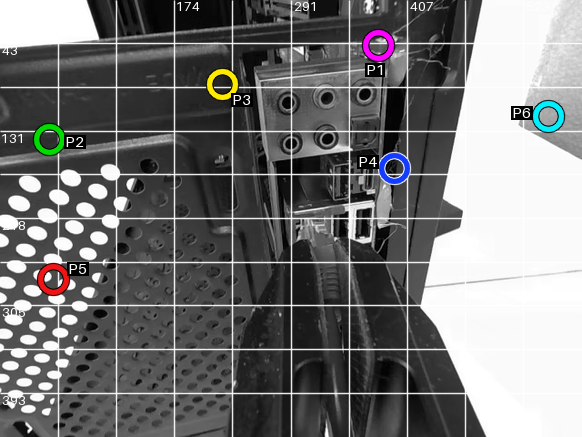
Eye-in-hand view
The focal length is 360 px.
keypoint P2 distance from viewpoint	4.0 inches
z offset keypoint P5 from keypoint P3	1.0 inches
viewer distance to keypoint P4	5.2 inches
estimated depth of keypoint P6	21.3 inches
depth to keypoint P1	4.4 inches
